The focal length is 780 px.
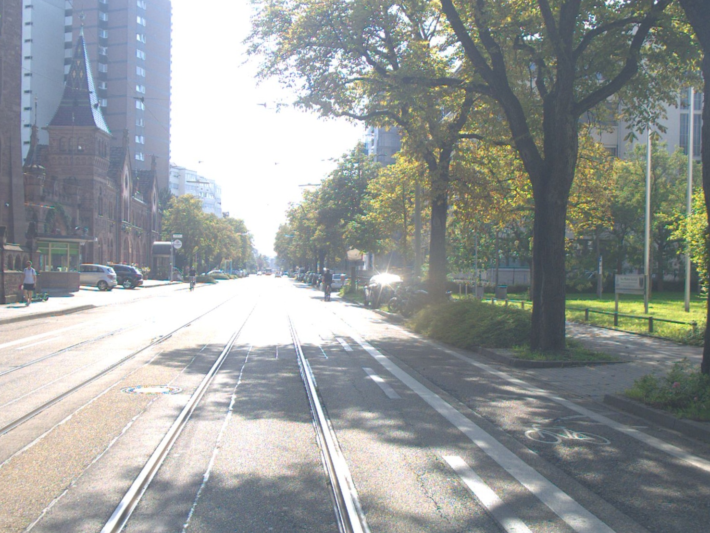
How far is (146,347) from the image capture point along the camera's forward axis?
15795 mm

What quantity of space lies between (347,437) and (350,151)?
48.8 m

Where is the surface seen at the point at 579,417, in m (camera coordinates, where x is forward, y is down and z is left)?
(8.96, 1.65, -2.57)

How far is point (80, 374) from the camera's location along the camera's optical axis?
11532 mm

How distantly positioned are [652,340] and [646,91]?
227 inches

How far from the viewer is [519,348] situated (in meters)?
16.0

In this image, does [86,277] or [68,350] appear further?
[86,277]

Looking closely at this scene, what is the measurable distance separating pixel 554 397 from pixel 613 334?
11.1 metres

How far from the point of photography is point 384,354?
1542cm

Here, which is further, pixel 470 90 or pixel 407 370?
pixel 470 90

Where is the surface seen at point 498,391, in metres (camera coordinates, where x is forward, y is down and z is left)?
(10.75, 1.64, -1.98)

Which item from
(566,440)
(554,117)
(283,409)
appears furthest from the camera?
(554,117)

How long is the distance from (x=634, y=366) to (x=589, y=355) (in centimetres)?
102

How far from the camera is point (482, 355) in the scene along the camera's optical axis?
1656 centimetres

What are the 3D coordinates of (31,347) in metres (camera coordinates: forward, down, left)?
(15.63, 1.56, 6.59)

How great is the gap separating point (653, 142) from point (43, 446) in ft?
45.2

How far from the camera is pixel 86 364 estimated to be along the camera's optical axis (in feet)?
41.2

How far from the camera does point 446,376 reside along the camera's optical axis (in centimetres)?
1222

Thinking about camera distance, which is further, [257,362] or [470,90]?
[470,90]

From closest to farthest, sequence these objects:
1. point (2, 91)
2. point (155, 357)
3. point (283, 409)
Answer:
1. point (283, 409)
2. point (155, 357)
3. point (2, 91)

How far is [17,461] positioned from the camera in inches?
241

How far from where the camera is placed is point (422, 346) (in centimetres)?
1756

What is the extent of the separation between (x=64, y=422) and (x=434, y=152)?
2101 centimetres
